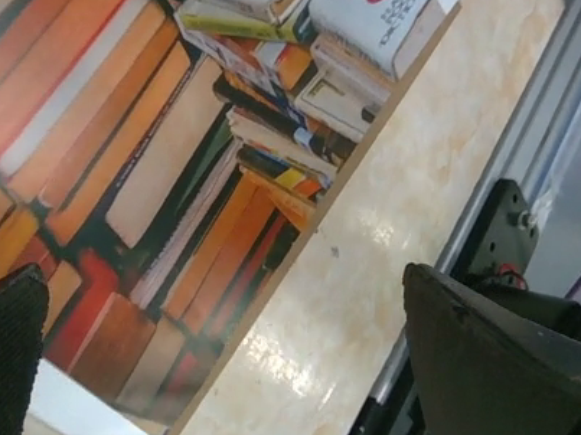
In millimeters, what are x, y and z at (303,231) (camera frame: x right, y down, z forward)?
(5, 6, 296)

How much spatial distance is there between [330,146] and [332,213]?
0.111ft

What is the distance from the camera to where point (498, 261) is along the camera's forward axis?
43.1 centimetres

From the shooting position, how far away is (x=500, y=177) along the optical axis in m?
0.437

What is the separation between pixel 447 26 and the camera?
1.188ft

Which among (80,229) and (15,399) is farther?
(80,229)

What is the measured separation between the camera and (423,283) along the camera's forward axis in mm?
137

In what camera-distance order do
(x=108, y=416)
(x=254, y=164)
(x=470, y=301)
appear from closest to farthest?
(x=470, y=301)
(x=108, y=416)
(x=254, y=164)

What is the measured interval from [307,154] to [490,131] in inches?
7.06

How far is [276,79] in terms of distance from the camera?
10.60 inches

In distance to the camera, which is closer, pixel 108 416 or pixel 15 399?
pixel 15 399

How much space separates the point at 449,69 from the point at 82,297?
255 millimetres

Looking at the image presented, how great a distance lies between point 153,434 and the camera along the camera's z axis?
249mm

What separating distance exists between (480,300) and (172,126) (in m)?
0.146

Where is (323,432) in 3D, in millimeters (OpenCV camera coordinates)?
(16, 113, 335)

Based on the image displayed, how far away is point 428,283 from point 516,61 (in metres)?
0.344

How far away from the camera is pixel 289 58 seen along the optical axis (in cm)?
27.3

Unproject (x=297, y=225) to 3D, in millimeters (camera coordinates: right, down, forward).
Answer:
(2, 4, 293)

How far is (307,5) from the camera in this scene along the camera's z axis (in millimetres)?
277

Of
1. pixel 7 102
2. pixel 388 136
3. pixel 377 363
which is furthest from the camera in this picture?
pixel 377 363

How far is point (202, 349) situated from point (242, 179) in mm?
73

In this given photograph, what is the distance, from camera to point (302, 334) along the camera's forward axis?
1.013ft

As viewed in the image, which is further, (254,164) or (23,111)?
(254,164)
